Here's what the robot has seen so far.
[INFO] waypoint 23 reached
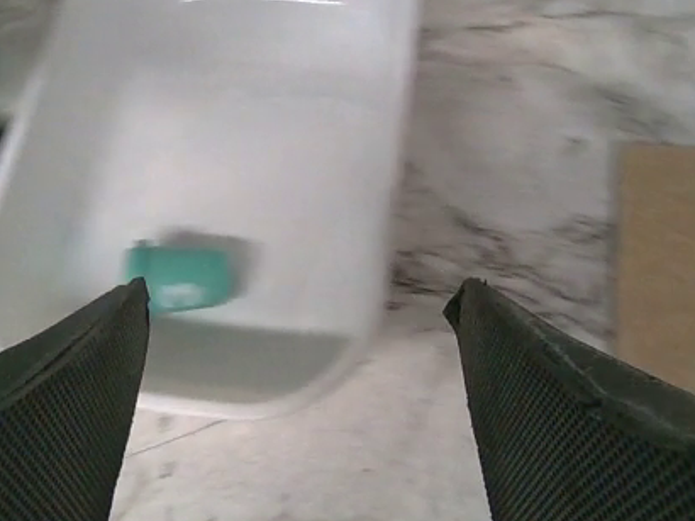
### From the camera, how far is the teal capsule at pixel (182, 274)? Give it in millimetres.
279 millimeters

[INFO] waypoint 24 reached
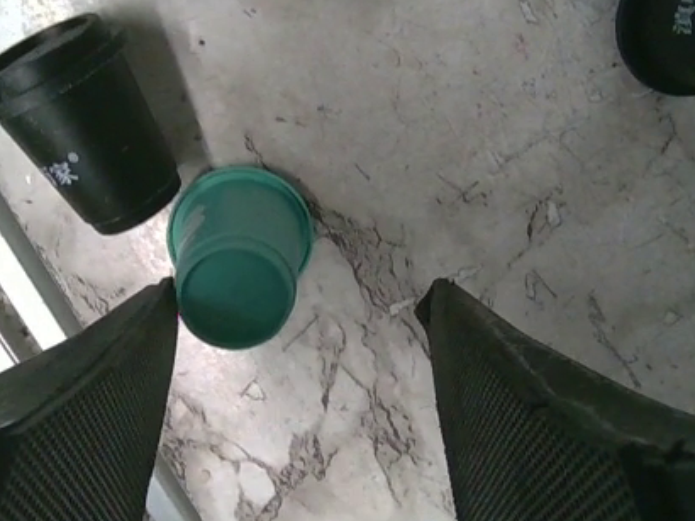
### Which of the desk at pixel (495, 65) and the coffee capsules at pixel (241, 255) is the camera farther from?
the desk

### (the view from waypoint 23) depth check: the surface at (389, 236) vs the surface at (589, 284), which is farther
the surface at (589, 284)

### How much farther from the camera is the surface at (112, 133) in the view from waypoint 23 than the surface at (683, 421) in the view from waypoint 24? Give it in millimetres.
260 millimeters

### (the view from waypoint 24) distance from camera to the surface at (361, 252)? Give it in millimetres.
180 millimeters

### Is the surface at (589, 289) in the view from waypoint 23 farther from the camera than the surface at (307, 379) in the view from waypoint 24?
yes

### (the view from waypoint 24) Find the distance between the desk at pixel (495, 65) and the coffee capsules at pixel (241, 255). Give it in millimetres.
79 millimeters

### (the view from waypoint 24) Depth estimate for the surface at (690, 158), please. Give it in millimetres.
174 millimeters

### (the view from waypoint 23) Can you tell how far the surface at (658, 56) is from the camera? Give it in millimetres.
343 millimeters

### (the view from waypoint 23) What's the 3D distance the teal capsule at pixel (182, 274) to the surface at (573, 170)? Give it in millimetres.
190 millimeters

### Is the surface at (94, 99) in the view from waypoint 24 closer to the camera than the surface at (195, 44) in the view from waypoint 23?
yes

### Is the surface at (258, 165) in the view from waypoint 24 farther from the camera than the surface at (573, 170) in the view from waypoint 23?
no

